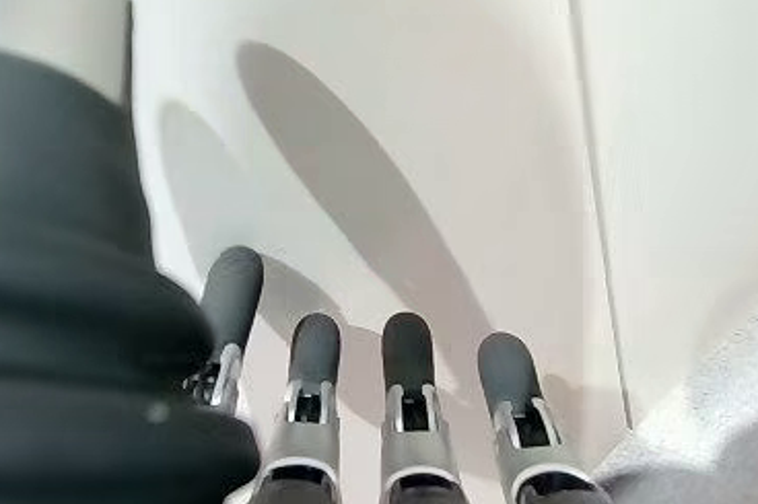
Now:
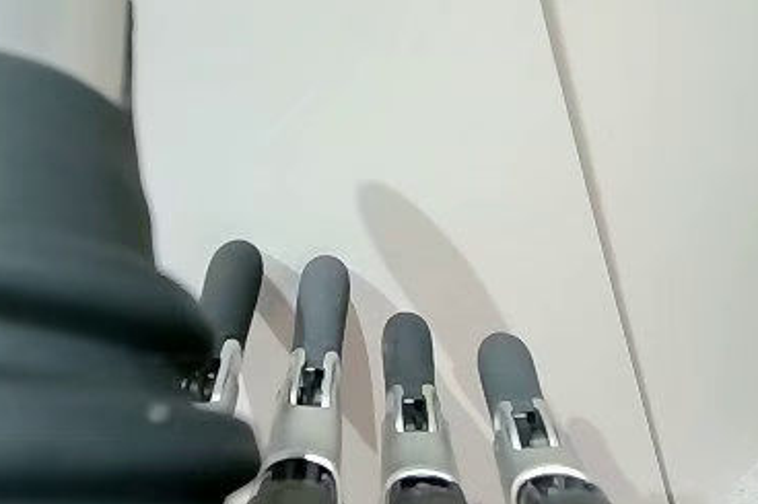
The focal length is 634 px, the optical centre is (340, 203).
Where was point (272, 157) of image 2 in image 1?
out of view
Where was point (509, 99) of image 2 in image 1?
out of view
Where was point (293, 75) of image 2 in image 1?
out of view
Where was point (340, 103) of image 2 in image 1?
out of view
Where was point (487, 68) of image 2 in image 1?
out of view
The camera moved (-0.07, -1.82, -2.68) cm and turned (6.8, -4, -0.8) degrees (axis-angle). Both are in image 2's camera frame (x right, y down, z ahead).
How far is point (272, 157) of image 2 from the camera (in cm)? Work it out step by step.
In image 1: out of view, so can't triangulate
Depth by eye ≈ 15.7 cm
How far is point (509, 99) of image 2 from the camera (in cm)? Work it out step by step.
In image 1: out of view, so can't triangulate
Depth by eye ≈ 19.2 cm
